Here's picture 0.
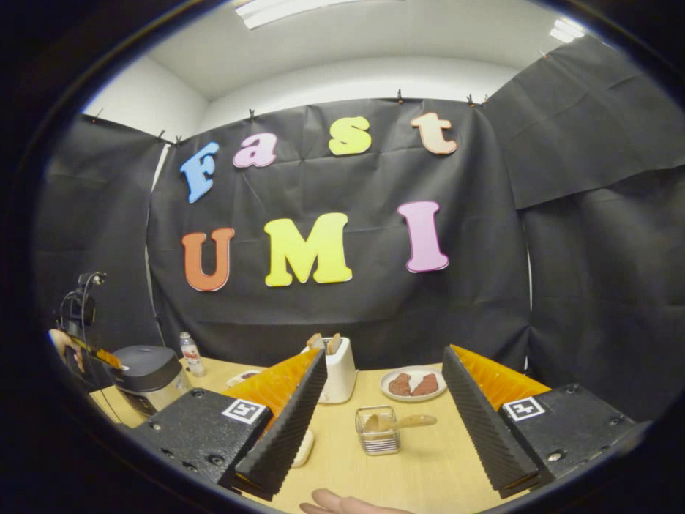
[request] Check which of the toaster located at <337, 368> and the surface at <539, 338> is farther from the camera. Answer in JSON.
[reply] {"estimate": "surface at <539, 338>"}
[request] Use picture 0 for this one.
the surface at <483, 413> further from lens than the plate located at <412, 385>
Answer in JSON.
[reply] {"estimate": false}
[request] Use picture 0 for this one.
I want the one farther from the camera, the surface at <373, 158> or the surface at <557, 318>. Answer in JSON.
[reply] {"estimate": "surface at <373, 158>"}
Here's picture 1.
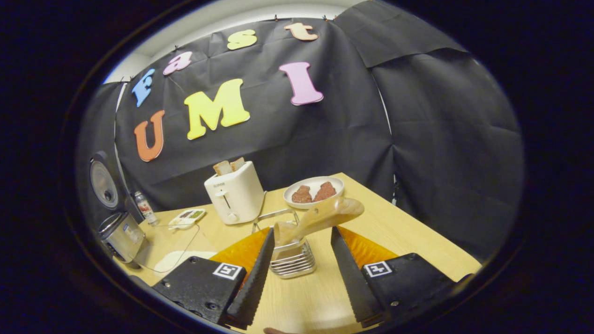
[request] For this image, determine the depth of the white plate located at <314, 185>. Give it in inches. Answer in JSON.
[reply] {"estimate_in": 21.2}
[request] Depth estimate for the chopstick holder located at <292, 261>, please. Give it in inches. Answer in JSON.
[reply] {"estimate_in": 6.7}
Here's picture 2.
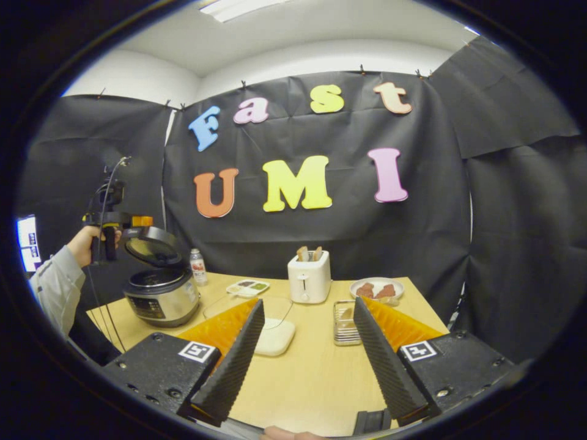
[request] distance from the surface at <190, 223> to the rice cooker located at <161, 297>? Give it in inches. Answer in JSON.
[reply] {"estimate_in": 30.7}
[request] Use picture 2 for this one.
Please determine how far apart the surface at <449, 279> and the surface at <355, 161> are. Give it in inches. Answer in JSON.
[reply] {"estimate_in": 34.7}
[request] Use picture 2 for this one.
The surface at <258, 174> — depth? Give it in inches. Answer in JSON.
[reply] {"estimate_in": 39.7}
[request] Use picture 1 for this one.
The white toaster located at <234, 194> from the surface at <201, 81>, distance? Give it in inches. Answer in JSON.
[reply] {"estimate_in": 30.1}
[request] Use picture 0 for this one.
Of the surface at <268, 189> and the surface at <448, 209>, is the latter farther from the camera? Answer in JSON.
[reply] {"estimate": false}
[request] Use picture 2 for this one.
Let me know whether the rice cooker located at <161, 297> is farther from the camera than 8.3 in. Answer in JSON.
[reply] {"estimate": true}
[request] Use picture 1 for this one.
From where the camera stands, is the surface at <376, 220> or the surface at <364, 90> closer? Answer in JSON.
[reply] {"estimate": "surface at <376, 220>"}
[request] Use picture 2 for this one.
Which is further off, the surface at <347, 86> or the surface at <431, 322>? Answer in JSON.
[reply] {"estimate": "surface at <347, 86>"}
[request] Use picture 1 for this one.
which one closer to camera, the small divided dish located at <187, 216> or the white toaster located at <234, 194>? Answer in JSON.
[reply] {"estimate": "white toaster"}
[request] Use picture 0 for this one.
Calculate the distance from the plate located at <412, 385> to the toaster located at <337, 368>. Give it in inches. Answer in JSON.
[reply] {"estimate_in": 9.2}
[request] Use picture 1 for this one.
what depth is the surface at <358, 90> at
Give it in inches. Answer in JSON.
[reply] {"estimate_in": 26.8}
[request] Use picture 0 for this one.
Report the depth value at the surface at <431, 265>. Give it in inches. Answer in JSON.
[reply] {"estimate_in": 31.6}
